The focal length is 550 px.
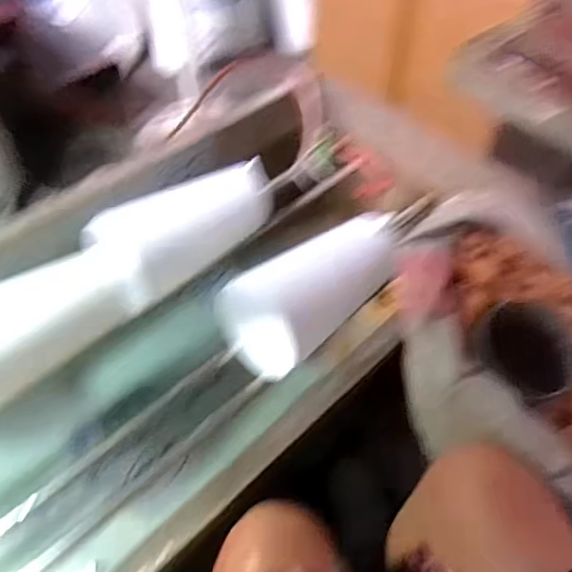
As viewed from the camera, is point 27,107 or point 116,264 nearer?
point 116,264

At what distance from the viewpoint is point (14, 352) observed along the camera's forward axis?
2.271 feet

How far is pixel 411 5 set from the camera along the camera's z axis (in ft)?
3.472

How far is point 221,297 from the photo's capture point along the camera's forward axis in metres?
0.702

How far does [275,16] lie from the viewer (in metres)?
1.897

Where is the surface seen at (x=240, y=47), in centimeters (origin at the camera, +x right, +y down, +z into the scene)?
(-16.5, -86.7, 201.7)

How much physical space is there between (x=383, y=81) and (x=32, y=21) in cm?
112.4

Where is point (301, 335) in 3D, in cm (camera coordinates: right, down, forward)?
(2.2, 6.9, 77.1)

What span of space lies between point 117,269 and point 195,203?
0.466ft

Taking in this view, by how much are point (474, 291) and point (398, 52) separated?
69.9 cm

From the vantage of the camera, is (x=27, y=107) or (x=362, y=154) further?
(x=27, y=107)

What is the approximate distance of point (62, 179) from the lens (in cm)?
156.0

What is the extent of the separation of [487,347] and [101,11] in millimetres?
1706

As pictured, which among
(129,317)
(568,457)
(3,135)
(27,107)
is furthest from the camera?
(27,107)

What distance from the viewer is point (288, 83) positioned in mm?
948

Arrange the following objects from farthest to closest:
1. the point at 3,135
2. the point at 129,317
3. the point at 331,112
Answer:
the point at 3,135 > the point at 331,112 > the point at 129,317

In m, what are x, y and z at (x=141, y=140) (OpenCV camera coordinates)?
(-0.377, -0.381, 1.452)

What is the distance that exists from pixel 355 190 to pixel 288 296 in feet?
1.066

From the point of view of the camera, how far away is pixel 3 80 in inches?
56.65

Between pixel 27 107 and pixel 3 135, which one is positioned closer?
pixel 3 135

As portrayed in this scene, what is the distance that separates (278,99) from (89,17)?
111.3cm

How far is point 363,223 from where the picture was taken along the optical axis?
0.778m

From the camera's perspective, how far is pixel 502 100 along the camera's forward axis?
777 mm
